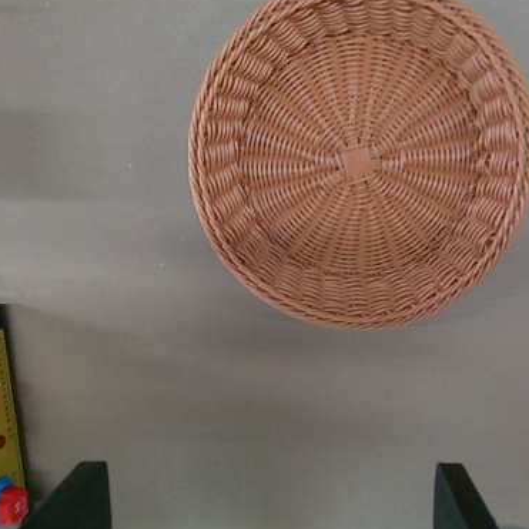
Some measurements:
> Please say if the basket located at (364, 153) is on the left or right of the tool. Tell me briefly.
Right!
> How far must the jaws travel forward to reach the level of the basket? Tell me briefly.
Roughly 366 mm ahead of the tips.
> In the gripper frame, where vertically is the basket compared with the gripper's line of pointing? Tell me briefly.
Just 122 mm up.
